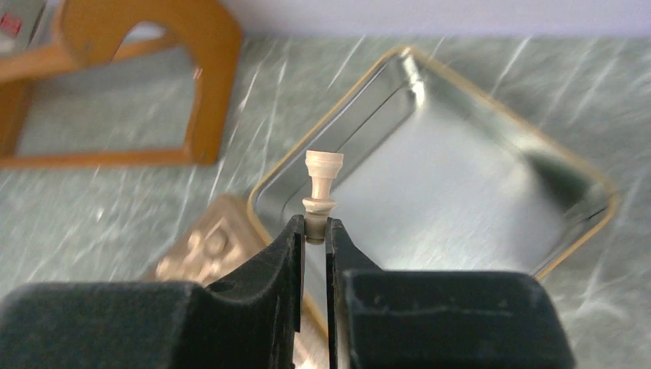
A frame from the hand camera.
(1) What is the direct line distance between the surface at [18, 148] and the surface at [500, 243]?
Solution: 76 cm
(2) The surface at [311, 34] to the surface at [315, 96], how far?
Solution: 8 cm
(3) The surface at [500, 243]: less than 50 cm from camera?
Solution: yes
